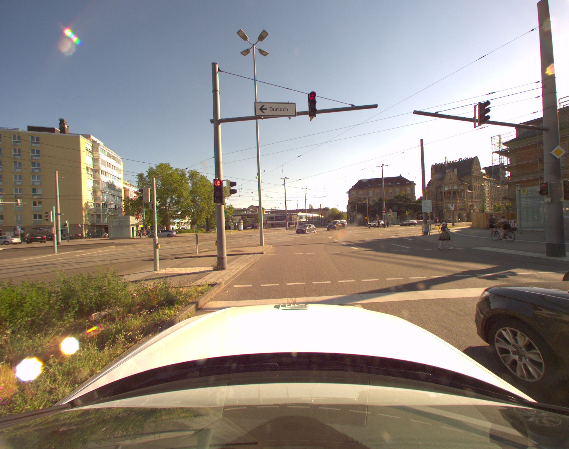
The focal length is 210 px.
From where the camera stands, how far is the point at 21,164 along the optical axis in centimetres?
4403

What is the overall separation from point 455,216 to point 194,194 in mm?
92083

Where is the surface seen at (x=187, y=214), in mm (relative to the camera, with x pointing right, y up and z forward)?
(-30092, 2606, 63245)

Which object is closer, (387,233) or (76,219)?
(387,233)

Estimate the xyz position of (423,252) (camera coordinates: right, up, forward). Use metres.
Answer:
(7.02, -1.51, 11.06)

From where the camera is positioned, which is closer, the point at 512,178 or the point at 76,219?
the point at 512,178

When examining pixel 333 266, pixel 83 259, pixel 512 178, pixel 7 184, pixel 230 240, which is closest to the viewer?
pixel 333 266

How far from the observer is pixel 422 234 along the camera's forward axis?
24258 millimetres

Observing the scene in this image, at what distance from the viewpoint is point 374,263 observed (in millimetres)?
8283

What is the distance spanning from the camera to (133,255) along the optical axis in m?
13.1

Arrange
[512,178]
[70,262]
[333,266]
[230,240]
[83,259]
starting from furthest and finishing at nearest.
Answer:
[512,178], [230,240], [83,259], [70,262], [333,266]

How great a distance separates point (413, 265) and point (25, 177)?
70.4 m

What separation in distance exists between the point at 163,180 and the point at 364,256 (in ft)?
187

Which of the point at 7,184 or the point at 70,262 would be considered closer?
the point at 70,262

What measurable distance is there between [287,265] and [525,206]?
85.6 feet

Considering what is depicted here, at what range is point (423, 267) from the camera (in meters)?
7.41

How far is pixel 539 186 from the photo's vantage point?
918 centimetres

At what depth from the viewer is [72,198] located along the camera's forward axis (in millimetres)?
46496

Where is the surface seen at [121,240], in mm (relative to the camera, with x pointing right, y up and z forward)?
(-25669, -2668, 32668)

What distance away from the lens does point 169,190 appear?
5480cm

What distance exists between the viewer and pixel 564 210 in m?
18.2

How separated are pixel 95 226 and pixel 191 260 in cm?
5952

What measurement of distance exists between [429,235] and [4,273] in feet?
95.3
